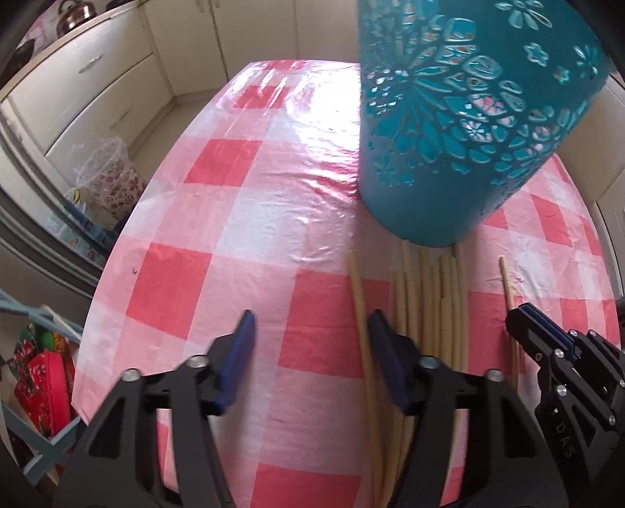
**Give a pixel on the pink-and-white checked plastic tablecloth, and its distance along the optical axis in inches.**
250,218, 6 inches

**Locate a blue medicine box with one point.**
No blue medicine box in this image

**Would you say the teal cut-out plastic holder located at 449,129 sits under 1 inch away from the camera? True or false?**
False

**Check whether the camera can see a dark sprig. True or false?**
False

